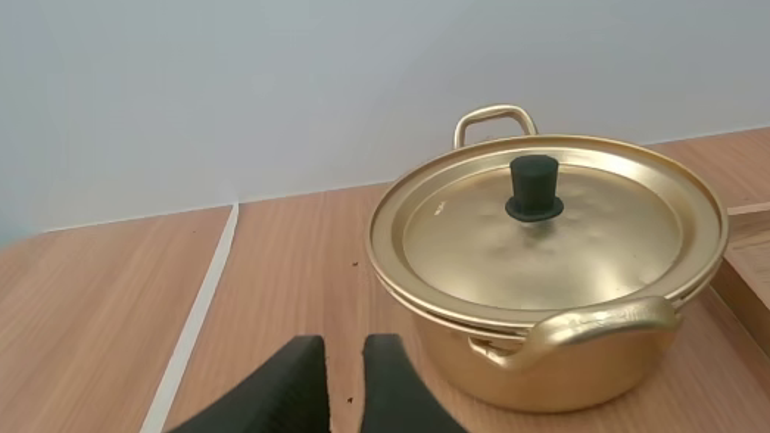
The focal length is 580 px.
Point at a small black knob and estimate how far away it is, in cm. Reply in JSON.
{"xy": [536, 202], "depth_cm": 27.2}
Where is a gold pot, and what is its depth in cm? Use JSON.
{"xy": [548, 257], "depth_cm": 25.3}
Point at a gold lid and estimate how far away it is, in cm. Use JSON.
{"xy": [641, 227], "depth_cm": 26.5}
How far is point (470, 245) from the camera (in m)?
0.272
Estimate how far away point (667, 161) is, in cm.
30.6
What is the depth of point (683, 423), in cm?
25.8
